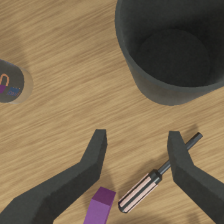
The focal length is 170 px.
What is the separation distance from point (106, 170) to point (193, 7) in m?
0.185

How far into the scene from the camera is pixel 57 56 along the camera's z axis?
0.709 feet

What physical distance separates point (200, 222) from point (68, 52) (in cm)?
24.5

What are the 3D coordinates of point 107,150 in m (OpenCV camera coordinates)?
(-0.004, 0.044, 0.198)

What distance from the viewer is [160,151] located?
18.4cm

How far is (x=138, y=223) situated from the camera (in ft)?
0.611

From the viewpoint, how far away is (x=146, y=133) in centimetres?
18.8

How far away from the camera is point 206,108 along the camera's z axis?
0.174 metres

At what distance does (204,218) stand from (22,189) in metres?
0.212

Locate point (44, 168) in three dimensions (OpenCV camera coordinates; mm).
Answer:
(-79, 68, 214)

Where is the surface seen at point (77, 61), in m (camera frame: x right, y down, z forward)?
(-0.040, -0.061, 0.210)

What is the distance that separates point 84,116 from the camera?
0.674 ft

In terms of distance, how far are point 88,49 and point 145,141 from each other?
0.128m

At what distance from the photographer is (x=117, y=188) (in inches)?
7.60

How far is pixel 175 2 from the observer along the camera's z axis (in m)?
0.139

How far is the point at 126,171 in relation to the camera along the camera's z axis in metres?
0.191
